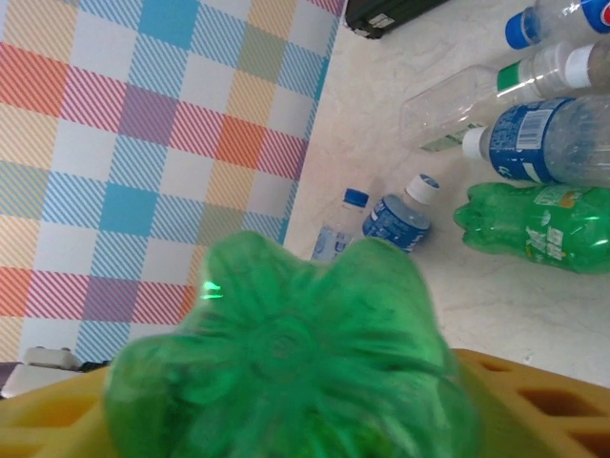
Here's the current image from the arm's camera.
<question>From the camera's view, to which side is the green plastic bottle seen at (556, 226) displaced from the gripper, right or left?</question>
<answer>right</answer>
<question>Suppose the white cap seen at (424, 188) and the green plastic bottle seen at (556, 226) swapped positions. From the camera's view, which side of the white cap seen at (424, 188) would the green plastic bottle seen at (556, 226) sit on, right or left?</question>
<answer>left</answer>
